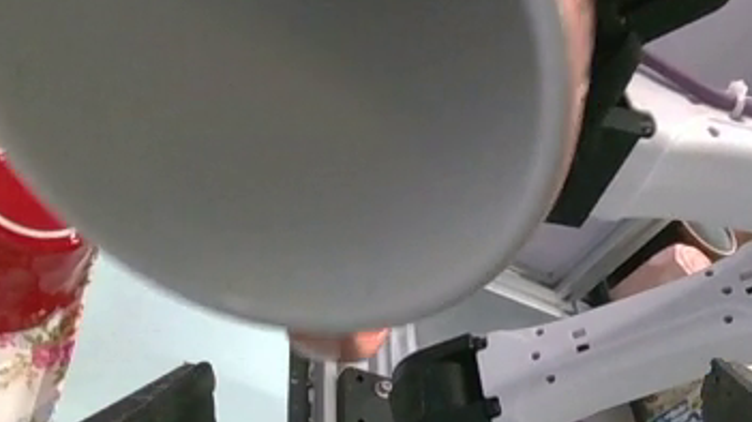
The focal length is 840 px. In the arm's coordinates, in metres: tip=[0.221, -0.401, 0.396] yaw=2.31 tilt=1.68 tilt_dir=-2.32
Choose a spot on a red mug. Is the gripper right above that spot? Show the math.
Red mug: at (1, 262)
Where the gripper would land: below the image
Error right in the image ≈ -0.108 m
Error up in the image ≈ 0.257 m
Image right, in the arm's axes = (cos(yaw), sin(yaw)) = (cos(2.31), sin(2.31)) = (-0.674, 0.739)
Image up, in the arm's axes = (-sin(yaw), cos(yaw)) = (-0.739, -0.674)
Move = error right * image right + error up * image up = -0.108 * (-0.674, 0.739) + 0.257 * (-0.739, -0.674) = (-0.117, -0.253) m
New position = tip + move = (0.221, -0.401) + (-0.117, -0.253) = (0.104, -0.654) m
Distance to move = sqrt((-0.117)^2 + (-0.253)^2) = 0.279 m
Lined up (within 0.02 m)? 0.279 >= 0.02, so no
